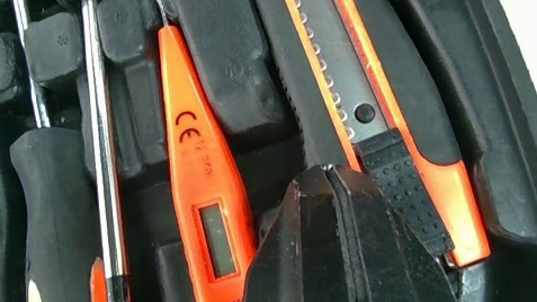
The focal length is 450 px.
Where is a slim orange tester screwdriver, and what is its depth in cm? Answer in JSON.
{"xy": [208, 189], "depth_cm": 10.7}
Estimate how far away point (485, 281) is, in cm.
10.4
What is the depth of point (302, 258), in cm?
6.5
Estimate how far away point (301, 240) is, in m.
0.068
